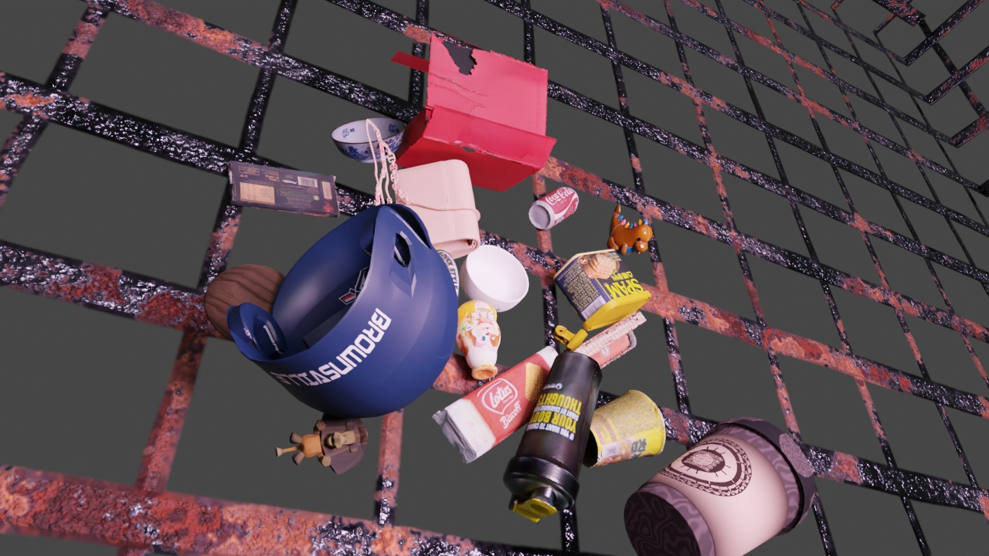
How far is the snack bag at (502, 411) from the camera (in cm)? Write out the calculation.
Edges: (437, 423), (557, 352)
Actual size across the view: about 19.3 cm
Apparent size = sqrt((557 - 437)^2 + (423 - 352)^2) = 139 px
Focal length: about 710 px
Depth = focal length * actual size / apparent size = 710 * 19.3 / 139 = 98.6 cm
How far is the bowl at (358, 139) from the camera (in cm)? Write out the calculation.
Edges: (332, 140), (404, 127)
Actual size across the view: about 11.5 cm
Apparent size = sqrt((404 - 332)^2 + (140 - 127)^2) = 73 px
Depth = focal length * actual size / apparent size = 710 * 11.5 / 73 = 111.8 cm
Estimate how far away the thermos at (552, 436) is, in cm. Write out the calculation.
Edges: (573, 352), (531, 521)
Actual size across the view: about 22.6 cm
Apparent size = sqrt((573 - 531)^2 + (521 - 352)^2) = 174 px
Depth = focal length * actual size / apparent size = 710 * 22.6 / 174 = 92.2 cm
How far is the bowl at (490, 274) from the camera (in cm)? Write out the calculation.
Edges: (460, 279), (528, 279)
Actual size across the view: about 10.3 cm
Apparent size = 528 - 460 = 68 px
Depth = focal length * actual size / apparent size = 710 * 10.3 / 68 = 107.5 cm
